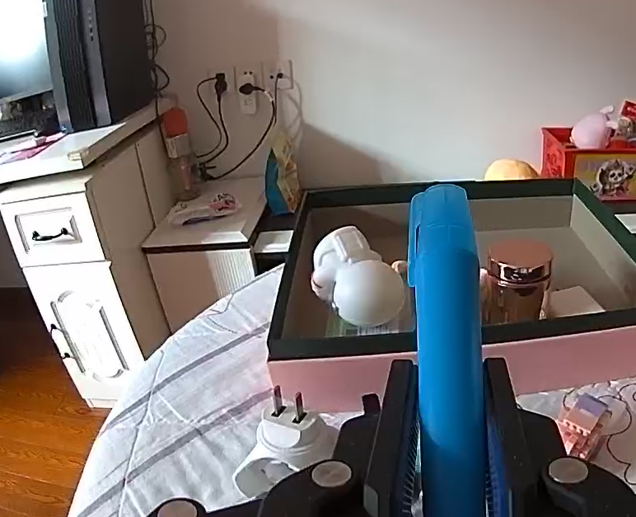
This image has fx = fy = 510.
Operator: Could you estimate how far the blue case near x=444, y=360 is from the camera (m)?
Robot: 0.098
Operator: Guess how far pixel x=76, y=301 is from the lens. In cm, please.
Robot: 114.6
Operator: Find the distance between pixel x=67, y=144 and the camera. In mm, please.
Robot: 1065
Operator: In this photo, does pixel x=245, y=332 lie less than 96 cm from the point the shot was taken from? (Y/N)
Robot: Y.
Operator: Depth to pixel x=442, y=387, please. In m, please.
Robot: 0.094
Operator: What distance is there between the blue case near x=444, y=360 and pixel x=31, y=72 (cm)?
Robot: 158.9
